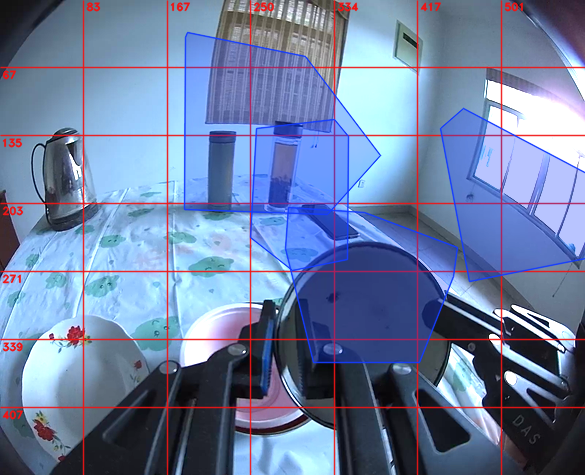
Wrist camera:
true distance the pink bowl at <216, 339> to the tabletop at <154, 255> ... 0.8 ft
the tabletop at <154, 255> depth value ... 1.1 ft
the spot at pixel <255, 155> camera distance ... 5.9 ft
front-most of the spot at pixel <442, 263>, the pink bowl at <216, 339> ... the pink bowl at <216, 339>
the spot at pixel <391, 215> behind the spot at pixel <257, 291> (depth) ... 8.5 ft
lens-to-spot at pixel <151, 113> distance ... 3.9 ft
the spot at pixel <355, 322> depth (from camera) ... 0.5 ft
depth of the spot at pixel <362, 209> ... 8.8 ft
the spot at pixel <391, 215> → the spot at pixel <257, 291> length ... 10.0 ft
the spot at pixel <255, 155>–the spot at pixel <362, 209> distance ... 5.1 ft
